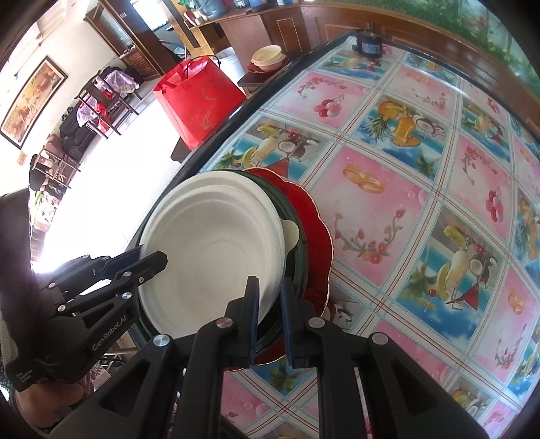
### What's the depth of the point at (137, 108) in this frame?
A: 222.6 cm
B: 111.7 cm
A

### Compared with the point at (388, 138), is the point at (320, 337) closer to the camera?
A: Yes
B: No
A

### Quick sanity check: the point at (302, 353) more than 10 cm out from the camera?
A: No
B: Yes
A

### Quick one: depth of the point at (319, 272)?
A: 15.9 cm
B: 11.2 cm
A

